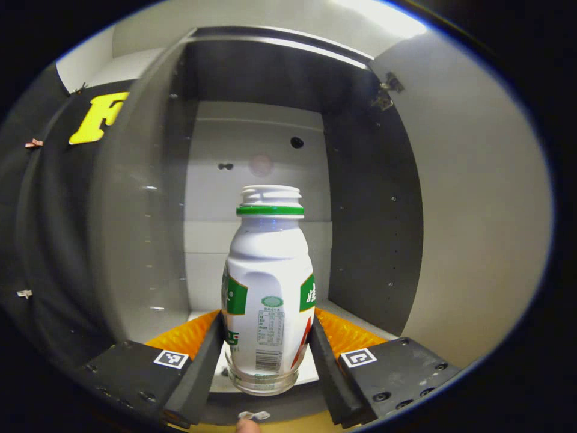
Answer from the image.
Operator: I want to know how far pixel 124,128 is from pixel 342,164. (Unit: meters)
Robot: 0.416
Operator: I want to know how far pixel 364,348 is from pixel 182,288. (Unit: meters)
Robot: 0.358
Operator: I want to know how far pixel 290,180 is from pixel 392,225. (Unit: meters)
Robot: 0.257
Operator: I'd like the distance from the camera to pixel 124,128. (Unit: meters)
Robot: 0.100
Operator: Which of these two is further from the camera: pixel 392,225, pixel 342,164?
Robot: pixel 342,164
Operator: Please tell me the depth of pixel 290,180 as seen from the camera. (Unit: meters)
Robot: 0.444
